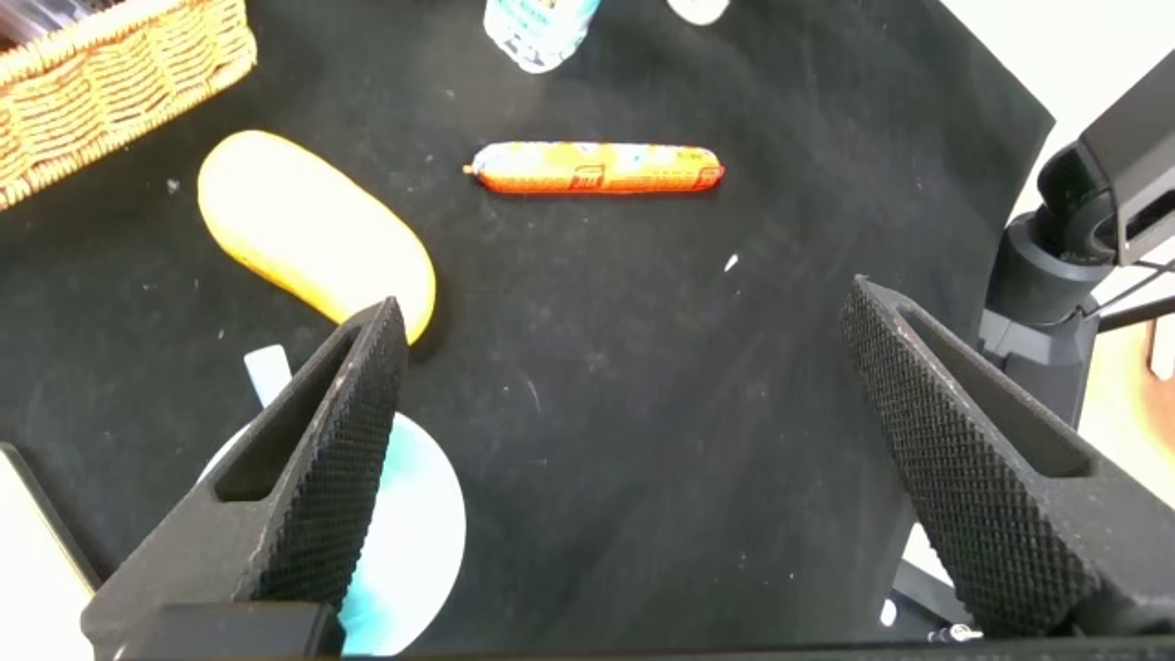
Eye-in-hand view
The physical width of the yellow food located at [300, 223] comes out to 6 centimeters.
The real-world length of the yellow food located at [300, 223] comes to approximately 11 centimeters.
